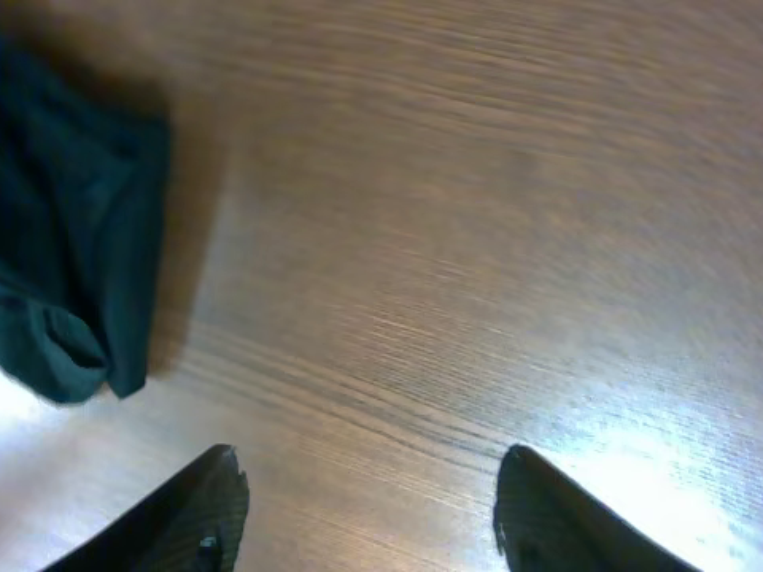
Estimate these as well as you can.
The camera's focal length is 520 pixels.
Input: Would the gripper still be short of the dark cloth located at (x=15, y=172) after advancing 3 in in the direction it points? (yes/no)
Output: yes
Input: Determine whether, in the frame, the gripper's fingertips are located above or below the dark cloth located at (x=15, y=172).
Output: below
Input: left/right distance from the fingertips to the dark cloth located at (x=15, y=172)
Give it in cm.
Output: left 18.1 cm
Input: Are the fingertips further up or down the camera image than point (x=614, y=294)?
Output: down
